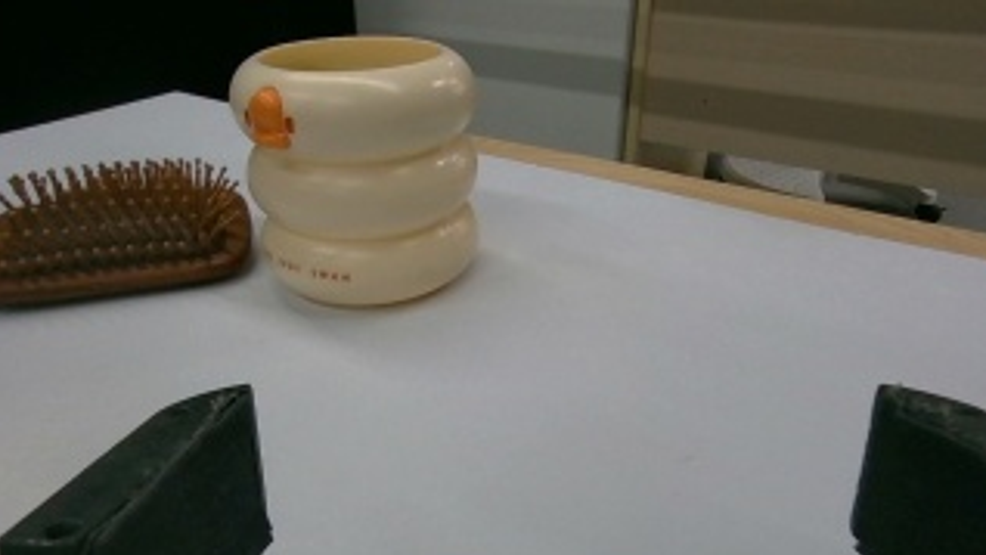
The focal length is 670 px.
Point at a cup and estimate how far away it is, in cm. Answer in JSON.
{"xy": [351, 103], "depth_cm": 25.0}
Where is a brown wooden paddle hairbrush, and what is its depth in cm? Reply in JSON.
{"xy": [122, 227], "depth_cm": 32.3}
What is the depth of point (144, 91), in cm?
137.9
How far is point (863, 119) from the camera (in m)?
1.239
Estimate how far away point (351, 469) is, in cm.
22.1
